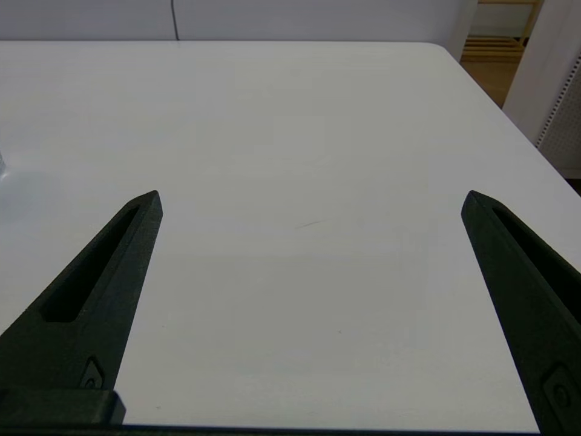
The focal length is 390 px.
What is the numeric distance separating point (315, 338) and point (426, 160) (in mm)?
221

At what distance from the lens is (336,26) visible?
566 mm

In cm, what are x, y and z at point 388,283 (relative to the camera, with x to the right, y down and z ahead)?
(7.0, 4.7, 28.3)

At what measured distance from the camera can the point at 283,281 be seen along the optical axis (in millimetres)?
282

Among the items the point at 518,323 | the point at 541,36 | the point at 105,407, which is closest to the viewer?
the point at 105,407

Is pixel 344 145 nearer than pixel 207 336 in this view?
No

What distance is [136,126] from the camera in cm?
41.6

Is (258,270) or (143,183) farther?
(143,183)

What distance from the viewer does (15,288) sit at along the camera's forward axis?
271mm

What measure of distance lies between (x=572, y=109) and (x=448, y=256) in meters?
1.192

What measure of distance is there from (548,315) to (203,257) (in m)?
0.241

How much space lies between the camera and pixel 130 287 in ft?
0.347

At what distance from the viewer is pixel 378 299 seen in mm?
274

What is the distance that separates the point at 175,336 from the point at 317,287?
0.102 m

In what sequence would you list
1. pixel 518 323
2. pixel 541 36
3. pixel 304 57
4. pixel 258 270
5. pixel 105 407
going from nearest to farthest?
pixel 105 407
pixel 518 323
pixel 258 270
pixel 304 57
pixel 541 36

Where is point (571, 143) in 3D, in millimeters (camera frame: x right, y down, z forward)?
(891, -236, 1275)

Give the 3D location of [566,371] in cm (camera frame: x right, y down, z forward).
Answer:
(5.8, 3.2, 8.4)

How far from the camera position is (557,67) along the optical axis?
3.664ft

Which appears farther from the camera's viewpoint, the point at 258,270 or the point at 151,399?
the point at 258,270

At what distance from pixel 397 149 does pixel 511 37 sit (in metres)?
2.426

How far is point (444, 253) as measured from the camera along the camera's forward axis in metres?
0.304

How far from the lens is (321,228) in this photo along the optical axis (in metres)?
0.319

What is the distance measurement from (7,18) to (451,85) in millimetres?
623
